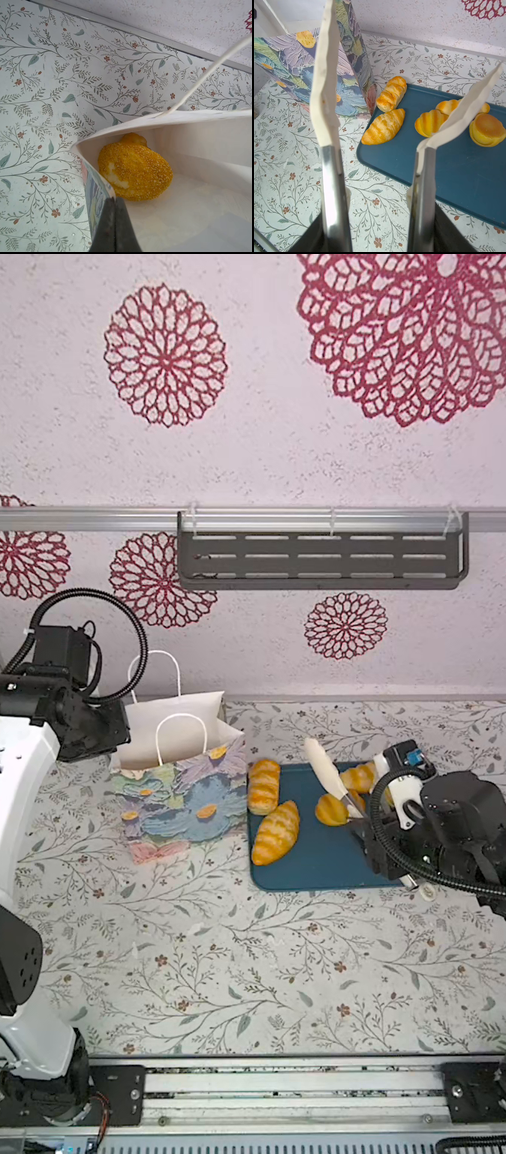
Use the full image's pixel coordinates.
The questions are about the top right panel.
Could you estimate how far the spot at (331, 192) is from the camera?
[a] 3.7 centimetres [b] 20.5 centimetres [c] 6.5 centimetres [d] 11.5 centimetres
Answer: c
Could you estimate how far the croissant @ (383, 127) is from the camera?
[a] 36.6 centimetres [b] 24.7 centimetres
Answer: a
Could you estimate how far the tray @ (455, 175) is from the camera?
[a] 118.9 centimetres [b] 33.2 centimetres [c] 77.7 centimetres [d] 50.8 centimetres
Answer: b
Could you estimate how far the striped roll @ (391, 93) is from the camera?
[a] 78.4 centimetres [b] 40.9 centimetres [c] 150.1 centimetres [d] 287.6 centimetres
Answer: b
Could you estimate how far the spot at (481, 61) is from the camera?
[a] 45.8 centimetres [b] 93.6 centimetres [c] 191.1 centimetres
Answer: a
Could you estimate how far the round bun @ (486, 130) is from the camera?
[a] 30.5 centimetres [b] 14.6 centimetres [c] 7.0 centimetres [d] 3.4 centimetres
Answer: a
